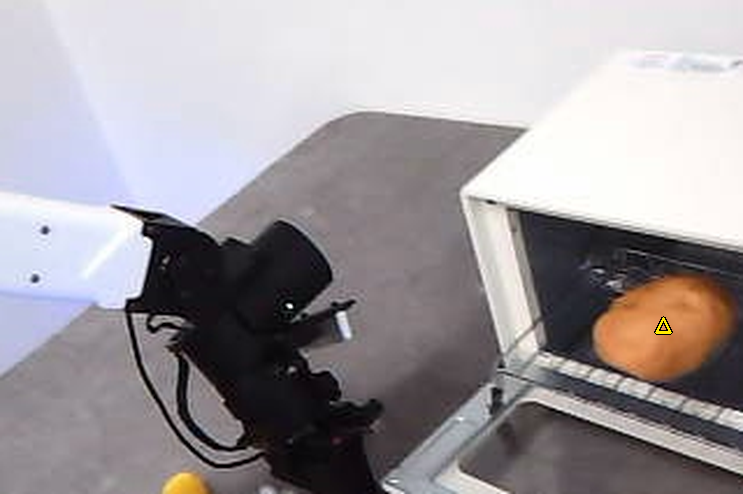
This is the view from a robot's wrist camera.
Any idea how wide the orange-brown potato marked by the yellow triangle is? About 63 mm.
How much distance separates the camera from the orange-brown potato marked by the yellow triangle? About 677 mm.
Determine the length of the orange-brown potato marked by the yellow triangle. About 94 mm.
